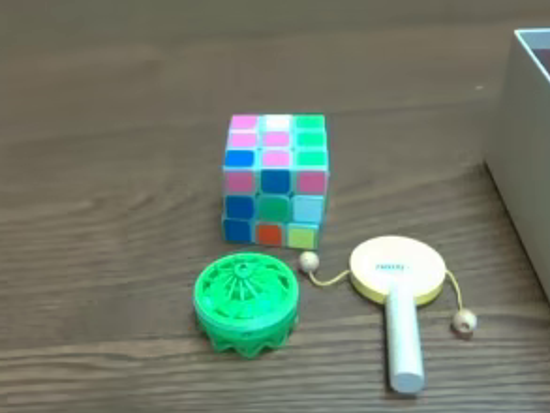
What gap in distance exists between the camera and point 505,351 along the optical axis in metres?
0.30

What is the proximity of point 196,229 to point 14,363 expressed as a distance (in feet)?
0.42

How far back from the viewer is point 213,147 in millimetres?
444

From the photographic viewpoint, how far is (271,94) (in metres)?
0.50

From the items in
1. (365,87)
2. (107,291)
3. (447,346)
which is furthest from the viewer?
(365,87)

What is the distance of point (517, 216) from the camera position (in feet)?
1.20

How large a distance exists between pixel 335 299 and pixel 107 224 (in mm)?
151

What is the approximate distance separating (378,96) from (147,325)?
11.07 inches

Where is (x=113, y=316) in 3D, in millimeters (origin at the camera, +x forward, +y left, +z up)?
(319, 86, -58)

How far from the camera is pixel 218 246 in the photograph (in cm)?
36.1

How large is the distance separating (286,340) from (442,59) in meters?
0.34

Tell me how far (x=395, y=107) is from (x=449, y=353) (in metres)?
0.24

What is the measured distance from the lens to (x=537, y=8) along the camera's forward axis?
2.039 feet

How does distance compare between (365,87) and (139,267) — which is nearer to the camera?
(139,267)

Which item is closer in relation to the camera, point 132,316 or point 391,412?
point 391,412

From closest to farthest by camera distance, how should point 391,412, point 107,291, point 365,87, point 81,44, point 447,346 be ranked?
point 391,412, point 447,346, point 107,291, point 365,87, point 81,44

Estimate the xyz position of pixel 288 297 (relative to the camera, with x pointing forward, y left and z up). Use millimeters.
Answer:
(296, -6, -44)

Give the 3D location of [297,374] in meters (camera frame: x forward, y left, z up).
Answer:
(0.288, -0.010, -0.080)

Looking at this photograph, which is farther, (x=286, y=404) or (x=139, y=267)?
(x=139, y=267)

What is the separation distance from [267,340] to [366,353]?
0.05m

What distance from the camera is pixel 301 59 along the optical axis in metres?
0.56

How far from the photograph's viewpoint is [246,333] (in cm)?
28.5

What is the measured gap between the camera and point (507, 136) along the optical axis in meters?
0.38
